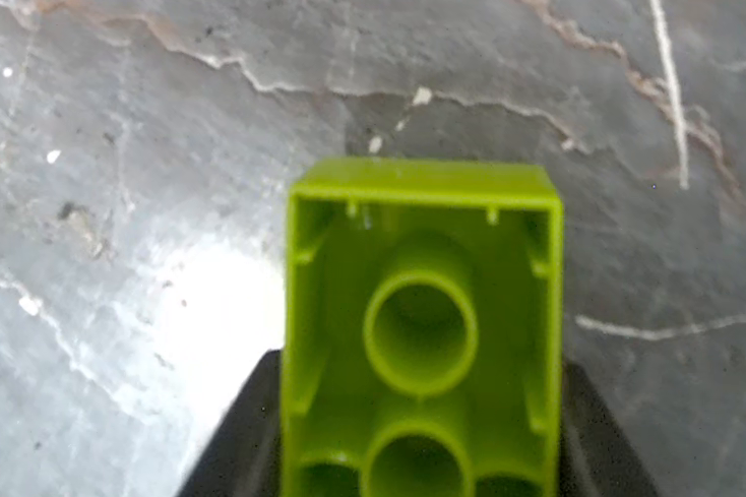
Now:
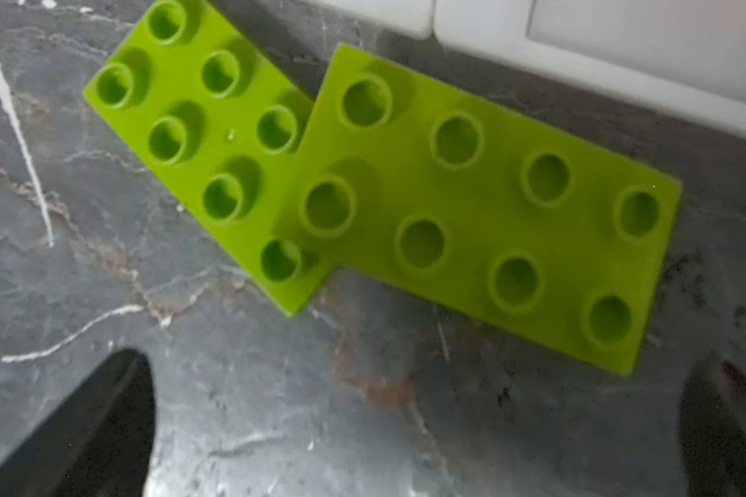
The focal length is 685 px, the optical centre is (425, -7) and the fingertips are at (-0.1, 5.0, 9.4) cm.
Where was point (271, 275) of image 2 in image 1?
out of view
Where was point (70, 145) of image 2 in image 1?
[742, 47]
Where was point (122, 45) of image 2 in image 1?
out of view
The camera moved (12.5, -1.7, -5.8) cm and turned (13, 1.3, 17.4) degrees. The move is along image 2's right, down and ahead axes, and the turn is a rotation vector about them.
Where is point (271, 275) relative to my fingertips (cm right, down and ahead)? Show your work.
In image 1: out of view, so can't triangulate
Estimated depth ≈ 12.8 cm
Right of the camera ≈ -2.9 cm
Down from the camera ≈ 4.9 cm
Offset = (right, down, depth) - fingertips = (-2.9, 4.9, 12.8) - (-0.1, 5.0, 9.4) = (-2.8, -0.1, 3.4) cm
Would closing now pinch that exact spot? no
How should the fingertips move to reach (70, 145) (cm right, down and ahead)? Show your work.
In image 1: (742, 47)
Lens distortion: small
Corrected for the turn = (742, 47) rotated by (-13, -1.3, -17.4) degrees = (757, 106)
Disparity in x = 757 - 70 = 687 px
Pixels from centre = 757 - 425 = 332 px
Depth = (focal length · move right - pixels from centre · move ahead) / disparity = (685 · 12.5 - 332 · (-5.8)) / 687 = (8562.5 - (-1925.6)) / 687 = 10488.1 / 687 = 15.3 cm
Right of the camera ≈ -7.9 cm
Down from the camera ≈ 3.2 cm
Offset = (right, down, depth) - fingertips = (-7.9, 3.2, 15.3) - (-0.1, 5.0, 9.4) = (-7.8, -1.8, 5.9) cm
Would closing now pinch that exact spot? no
